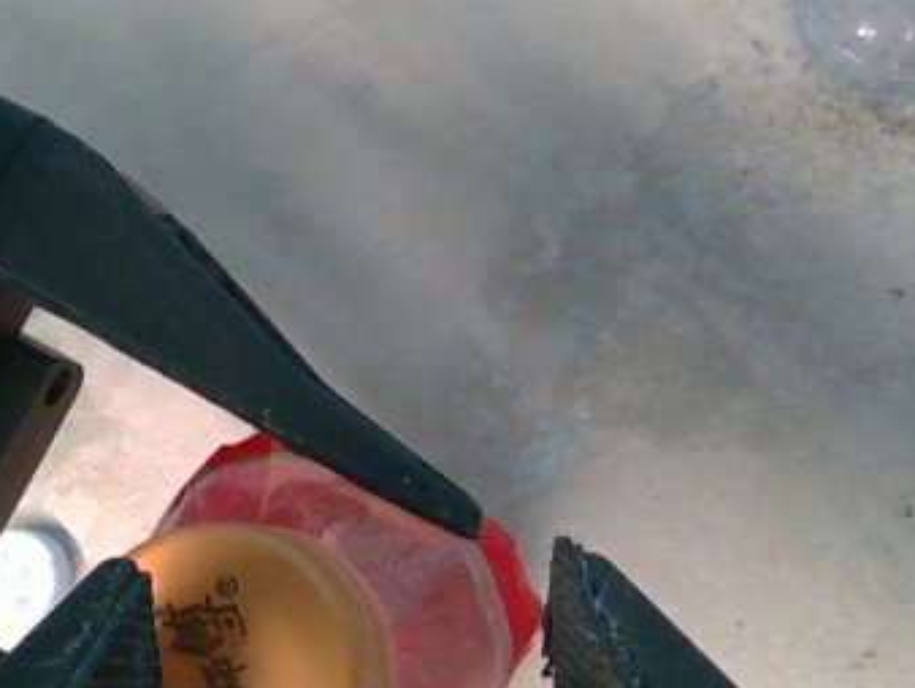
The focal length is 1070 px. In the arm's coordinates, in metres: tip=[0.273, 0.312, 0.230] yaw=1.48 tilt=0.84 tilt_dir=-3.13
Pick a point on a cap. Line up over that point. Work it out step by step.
Cap: at (272, 635)
Going straight down, the gripper lands at: (360, 614)
Gap right in the image ≈ -0.009 m
Gap up in the image ≈ -0.002 m
Image right, in the arm's axes = (cos(yaw), sin(yaw)) = (cos(1.48), sin(1.48)) = (0.091, 0.996)
Image up, in the arm's axes = (-sin(yaw), cos(yaw)) = (-0.996, 0.091)
Move = gap right × image right + gap up × image up = -0.009 × (0.091, 0.996) + (-0.002) × (-0.996, 0.091) = (0.001, -0.009) m
Target = tip + move = (0.273, 0.312) + (0.001, -0.009) = (0.274, 0.303) m
Length of the move = √(0.001² + (-0.009)²) = 0.009 m
Lined up before the move (within 0.02 m)? 0.009 < 0.02, so yes
